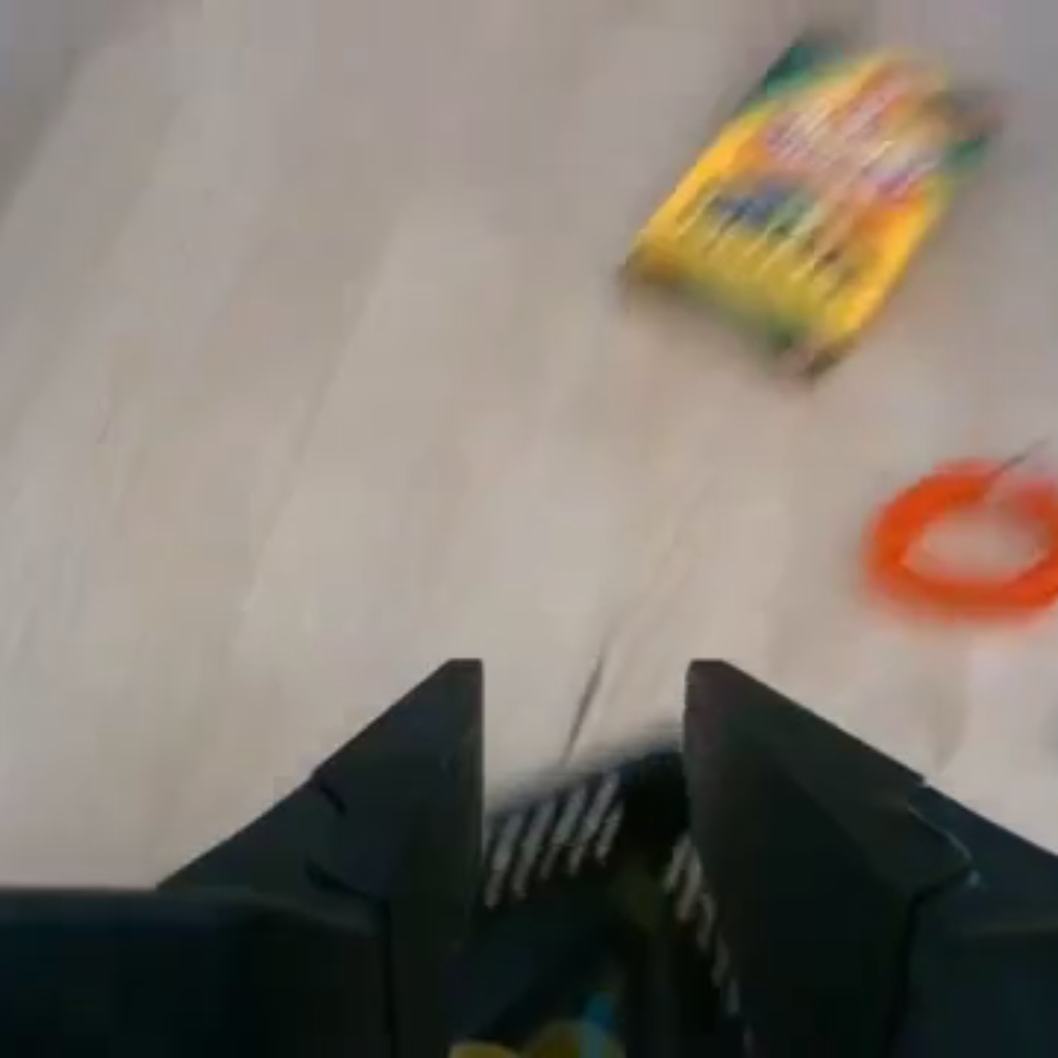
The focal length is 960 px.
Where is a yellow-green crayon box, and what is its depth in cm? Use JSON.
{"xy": [789, 230], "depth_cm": 28.5}
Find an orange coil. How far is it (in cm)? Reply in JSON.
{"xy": [971, 486], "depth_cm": 25.4}
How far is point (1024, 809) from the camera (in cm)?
22.5
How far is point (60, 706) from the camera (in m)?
0.258
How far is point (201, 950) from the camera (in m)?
0.035
